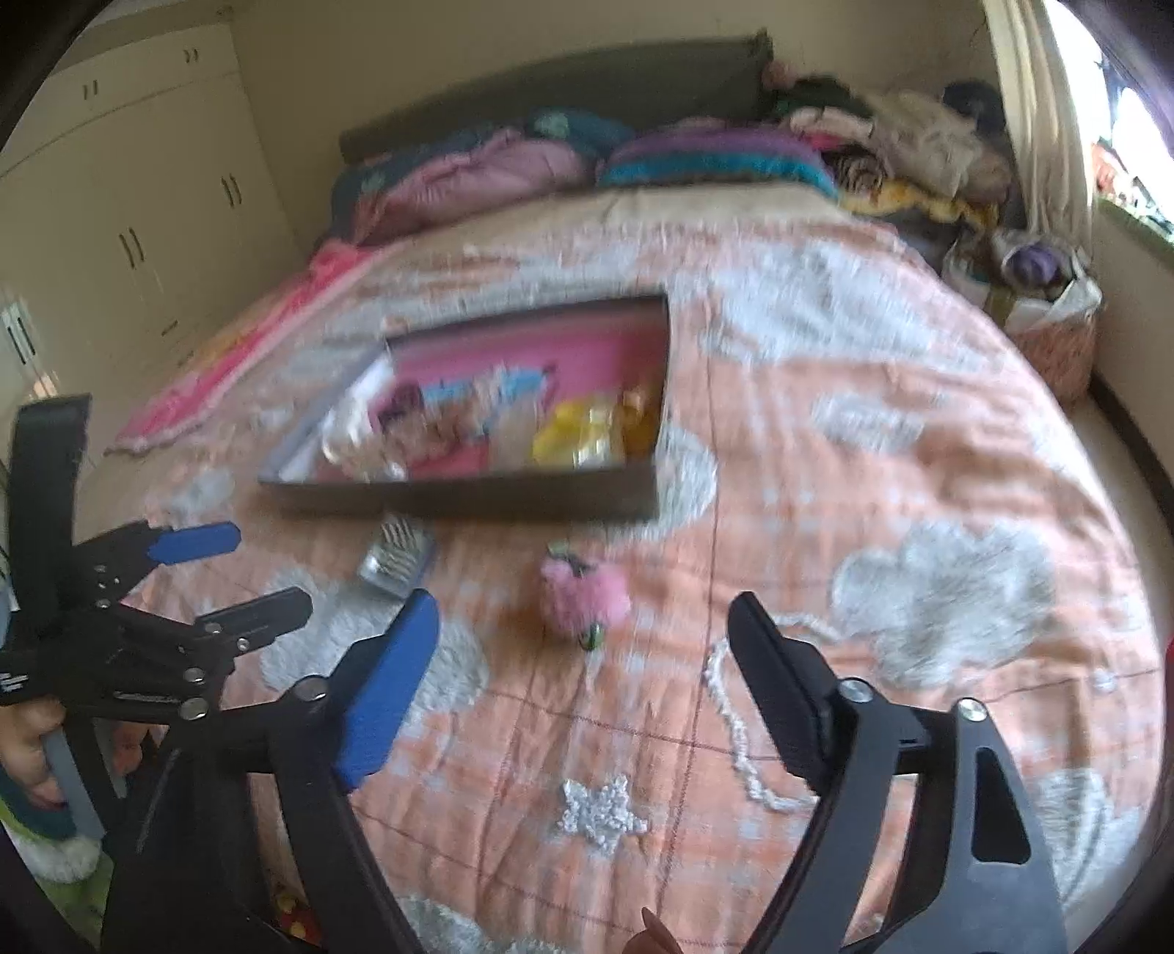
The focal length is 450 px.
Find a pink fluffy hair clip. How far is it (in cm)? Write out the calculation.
Location: (585, 601)
Edge pixels: (541, 583), (625, 618)
Apparent span = sqrt((625 - 541)^2 + (618 - 583)^2) = 91 px
Real span: about 3.9 cm
Distance = focal length * real span / apparent span = 450 * 3.9 / 91 = 19.3 cm
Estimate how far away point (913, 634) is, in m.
0.156
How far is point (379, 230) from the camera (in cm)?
118.1
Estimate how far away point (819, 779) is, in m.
0.054
